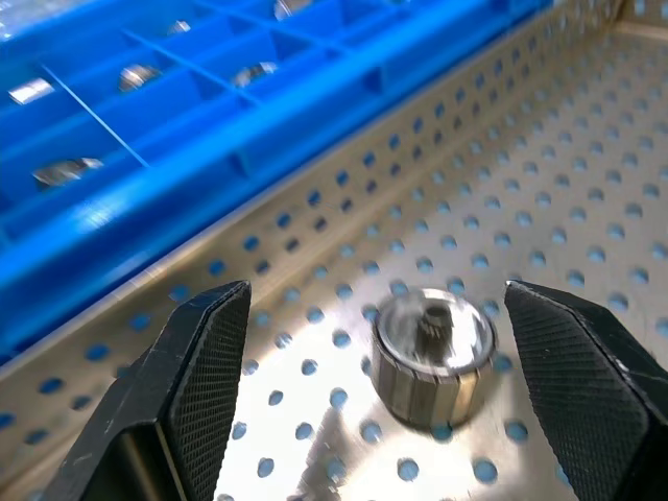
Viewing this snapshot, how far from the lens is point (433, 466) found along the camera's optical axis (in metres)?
0.12

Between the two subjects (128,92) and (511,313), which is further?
(128,92)

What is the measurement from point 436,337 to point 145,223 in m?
0.09

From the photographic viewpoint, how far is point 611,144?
190mm

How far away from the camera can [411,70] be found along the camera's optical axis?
178mm

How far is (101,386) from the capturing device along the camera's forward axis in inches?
5.34

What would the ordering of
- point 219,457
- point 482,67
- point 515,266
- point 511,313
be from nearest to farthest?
point 219,457 < point 511,313 < point 515,266 < point 482,67

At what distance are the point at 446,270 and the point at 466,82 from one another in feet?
0.31

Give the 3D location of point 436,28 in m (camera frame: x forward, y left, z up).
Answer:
(0.175, -0.047, 0.097)

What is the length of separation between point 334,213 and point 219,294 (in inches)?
3.67

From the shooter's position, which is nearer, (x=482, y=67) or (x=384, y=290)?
(x=384, y=290)

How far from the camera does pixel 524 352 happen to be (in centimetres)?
9.6

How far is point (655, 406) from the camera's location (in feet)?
0.19

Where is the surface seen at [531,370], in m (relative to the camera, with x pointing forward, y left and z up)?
(0.092, -0.046, -0.026)

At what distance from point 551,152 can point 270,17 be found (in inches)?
8.14

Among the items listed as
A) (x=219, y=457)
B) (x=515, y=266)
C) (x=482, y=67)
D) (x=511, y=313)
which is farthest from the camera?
(x=482, y=67)

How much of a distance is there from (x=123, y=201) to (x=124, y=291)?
0.091 feet

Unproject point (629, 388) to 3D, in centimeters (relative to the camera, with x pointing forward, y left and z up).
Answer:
(6.0, -4.5, -2.0)

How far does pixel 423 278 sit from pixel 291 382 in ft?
0.20

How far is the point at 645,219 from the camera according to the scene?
160 millimetres

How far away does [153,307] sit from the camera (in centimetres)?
13.6

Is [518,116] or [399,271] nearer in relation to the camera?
[399,271]

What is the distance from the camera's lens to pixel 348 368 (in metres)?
0.14
